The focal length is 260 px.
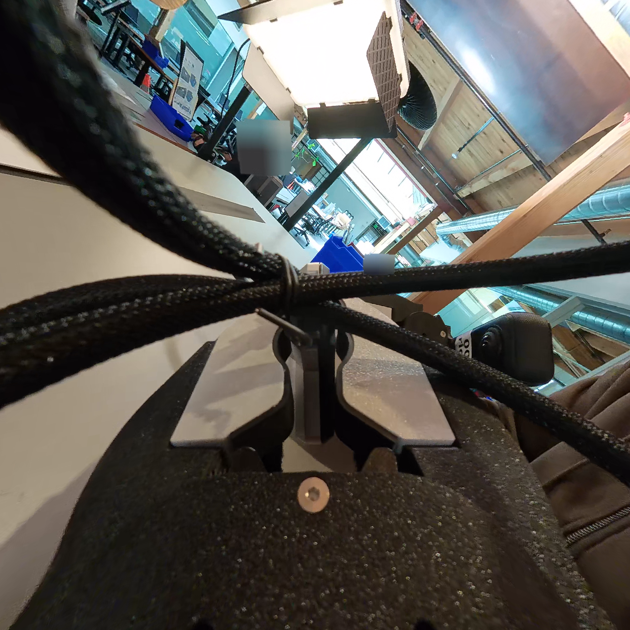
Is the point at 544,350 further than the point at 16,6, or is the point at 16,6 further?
the point at 544,350

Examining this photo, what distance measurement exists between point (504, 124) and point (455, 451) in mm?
3987

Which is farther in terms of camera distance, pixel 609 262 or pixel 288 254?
pixel 288 254

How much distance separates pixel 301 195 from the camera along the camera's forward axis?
9.967 feet

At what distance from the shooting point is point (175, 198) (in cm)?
5.3

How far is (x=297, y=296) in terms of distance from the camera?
2.90 inches

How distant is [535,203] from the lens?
1571mm

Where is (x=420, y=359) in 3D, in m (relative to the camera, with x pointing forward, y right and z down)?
(0.077, 0.031, 0.013)

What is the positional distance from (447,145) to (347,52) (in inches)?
220.34

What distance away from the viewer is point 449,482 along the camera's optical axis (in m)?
0.055

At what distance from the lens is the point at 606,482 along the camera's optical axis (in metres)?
0.217

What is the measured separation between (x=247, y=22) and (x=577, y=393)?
2.478 feet

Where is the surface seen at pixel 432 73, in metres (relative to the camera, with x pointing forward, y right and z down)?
(3.741, 1.670, -3.425)

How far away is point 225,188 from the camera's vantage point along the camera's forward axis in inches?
22.29

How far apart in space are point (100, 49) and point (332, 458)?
6760 mm

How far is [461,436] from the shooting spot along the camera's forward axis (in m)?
0.064

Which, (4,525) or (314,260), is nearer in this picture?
(4,525)
